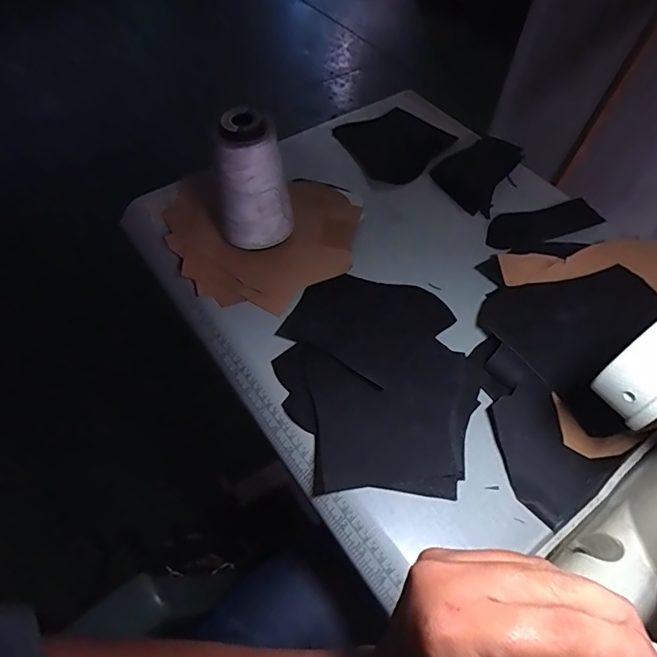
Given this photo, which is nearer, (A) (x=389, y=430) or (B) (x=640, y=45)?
(A) (x=389, y=430)

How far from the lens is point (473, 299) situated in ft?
1.743

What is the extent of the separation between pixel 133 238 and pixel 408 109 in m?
0.469

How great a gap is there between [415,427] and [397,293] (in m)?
0.165

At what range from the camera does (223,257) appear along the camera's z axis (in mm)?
536

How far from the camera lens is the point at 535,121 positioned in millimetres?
1122

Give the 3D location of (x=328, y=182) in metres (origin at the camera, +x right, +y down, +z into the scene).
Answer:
(0.000, -0.196, 0.632)

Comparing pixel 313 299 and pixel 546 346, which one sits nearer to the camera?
pixel 546 346

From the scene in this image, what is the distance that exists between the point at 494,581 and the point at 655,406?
13.2 centimetres

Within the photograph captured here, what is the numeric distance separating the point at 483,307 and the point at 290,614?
0.380 metres

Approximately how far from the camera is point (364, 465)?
1.346ft

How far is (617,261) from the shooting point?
0.515 meters

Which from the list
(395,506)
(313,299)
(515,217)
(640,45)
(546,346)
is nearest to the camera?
(395,506)

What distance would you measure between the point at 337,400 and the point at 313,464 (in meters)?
0.061

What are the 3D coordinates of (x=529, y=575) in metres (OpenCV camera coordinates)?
(0.091, 0.112, 0.213)

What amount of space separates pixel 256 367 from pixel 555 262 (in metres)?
0.340

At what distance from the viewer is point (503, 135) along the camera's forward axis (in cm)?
119.5

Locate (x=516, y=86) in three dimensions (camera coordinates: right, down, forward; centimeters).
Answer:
(46.2, -59.4, 115.9)

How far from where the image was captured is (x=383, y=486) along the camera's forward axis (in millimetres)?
406

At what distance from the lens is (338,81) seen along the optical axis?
2.422 m

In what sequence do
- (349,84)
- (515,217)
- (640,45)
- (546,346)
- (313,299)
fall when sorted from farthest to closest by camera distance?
(349,84) → (640,45) → (515,217) → (313,299) → (546,346)

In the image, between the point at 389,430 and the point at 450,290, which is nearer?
the point at 389,430

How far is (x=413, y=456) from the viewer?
1.358 ft
